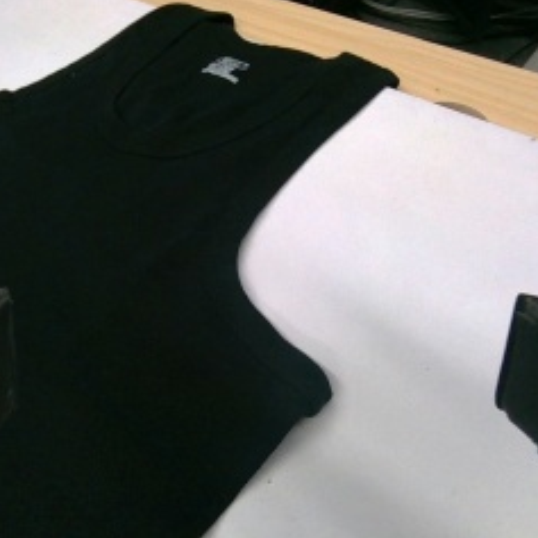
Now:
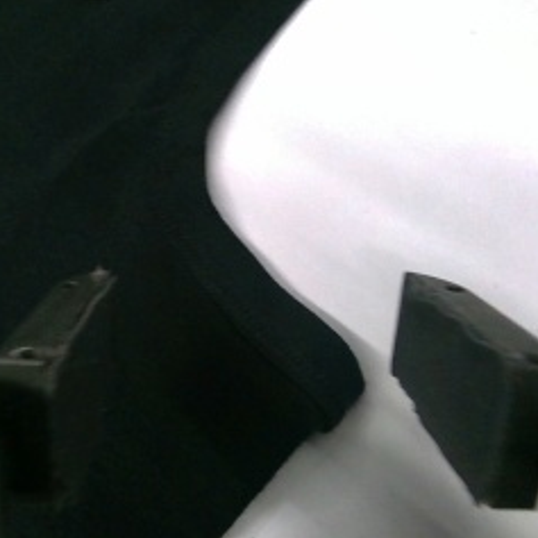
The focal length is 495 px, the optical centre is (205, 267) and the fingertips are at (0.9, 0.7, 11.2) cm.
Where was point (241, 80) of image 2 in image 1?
[257, 218]
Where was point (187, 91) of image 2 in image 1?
[225, 223]
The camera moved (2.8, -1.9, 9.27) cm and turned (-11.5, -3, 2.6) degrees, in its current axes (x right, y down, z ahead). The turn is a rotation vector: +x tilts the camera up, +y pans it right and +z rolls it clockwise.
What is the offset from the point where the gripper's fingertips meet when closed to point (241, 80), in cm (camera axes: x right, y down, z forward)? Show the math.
Match in image 1: (257, 218)
Lens distortion: small
Corrected for the turn = (257, 218) rotated by (11.5, 3, -2.6) degrees = (281, 110)
Shift in x = 281 - 241 = 40 px
Pixels from centre = 281 - 205 = 76 px
Depth = (focal length · move right - pixels from centre · move ahead) / shift = (495 · 2.8 - 76 · 9.27) / 40 = (1386 - 704.52) / 40 = 681.48 / 40 = 17.0 cm
Right of the camera = (x - centre x) · depth / focal length = (241 - 205) · 17.0 / 495 = 1.2 cm
Down from the camera = (y - centre y) · depth / focal length = (80 - 267) · 17.0 / 495 = -6.4 cm
Offset = (right, down, depth) - fingertips = (1.2, -6.4, 17.0) - (0.9, 0.7, 11.2) = (0.3, -7.1, 5.8) cm
Between the fingers? no
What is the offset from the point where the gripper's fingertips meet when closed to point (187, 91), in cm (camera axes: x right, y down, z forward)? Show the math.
Match in image 1: (225, 223)
Lens distortion: small
Corrected for the turn = (225, 223) rotated by (11.5, 3, -2.6) degrees = (248, 118)
Shift in x = 248 - 187 = 61 px
Pixels from centre = 248 - 205 = 43 px
Depth = (focal length · move right - pixels from centre · move ahead) / shift = (495 · 2.8 - 43 · 9.27) / 61 = (1386 - 398.61) / 61 = 987.39 / 61 = 16.2 cm
Right of the camera = (x - centre x) · depth / focal length = (187 - 205) · 16.2 / 495 = -0.6 cm
Down from the camera = (y - centre y) · depth / focal length = (91 - 267) · 16.2 / 495 = -5.8 cm
Offset = (right, down, depth) - fingertips = (-0.6, -5.8, 16.2) - (0.9, 0.7, 11.2) = (-1.5, -6.5, 5.0) cm
Between the fingers? no
